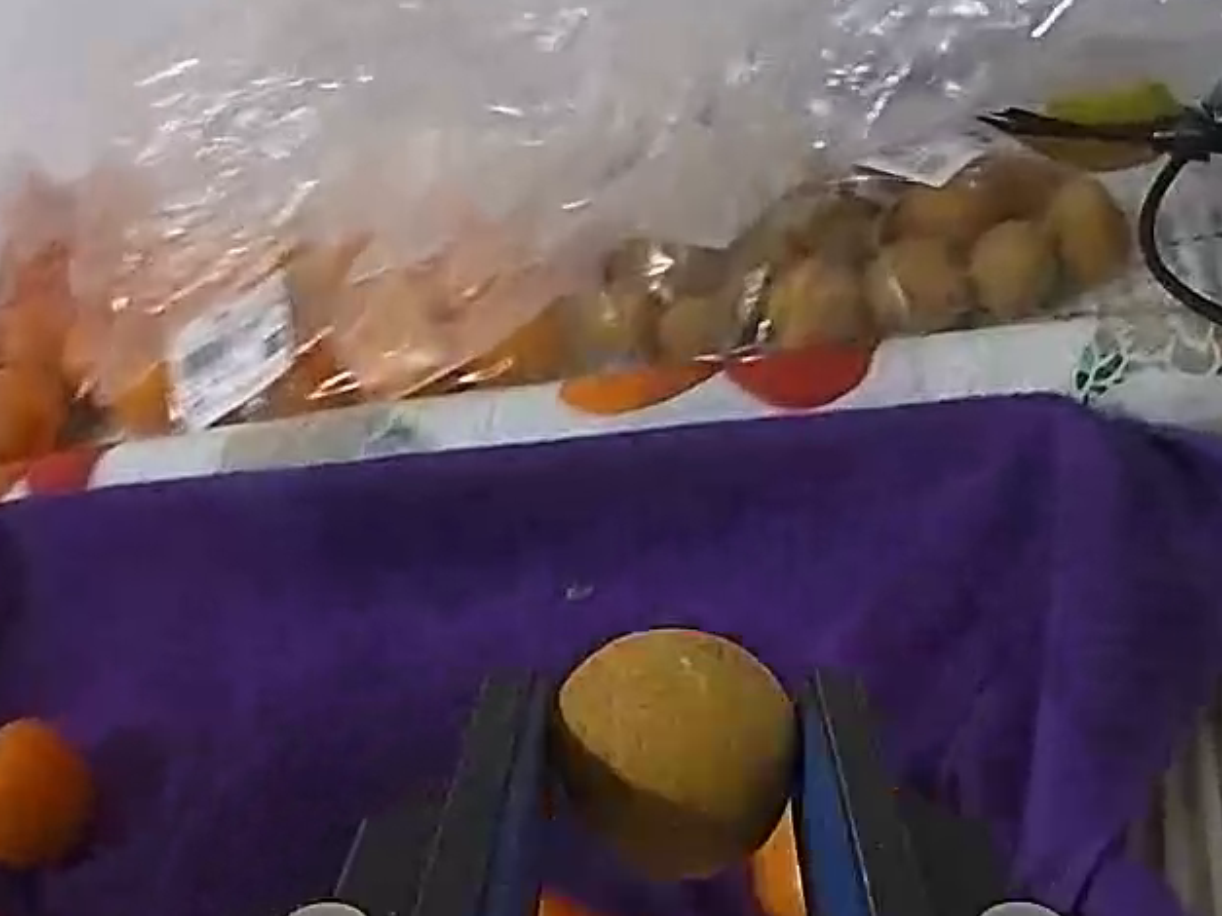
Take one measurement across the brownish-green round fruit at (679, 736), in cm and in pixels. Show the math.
Actual size ≈ 2.5 cm
Edge pixels: (657, 628), (707, 874)
Size in the image = sqrt((707 - 657)^2 + (874 - 628)^2) = 251 px
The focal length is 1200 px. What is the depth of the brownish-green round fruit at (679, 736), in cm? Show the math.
Distance from the camera = focal length * actual size / size in the image = 1200 * 2.5 / 251 = 12.0 cm
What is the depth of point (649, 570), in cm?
28.4
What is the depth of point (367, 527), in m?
0.31
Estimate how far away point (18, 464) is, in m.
0.38
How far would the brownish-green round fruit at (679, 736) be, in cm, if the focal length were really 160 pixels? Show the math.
Distance from the camera = focal length * actual size / size in the image = 160 * 2.5 / 251 = 1.6 cm
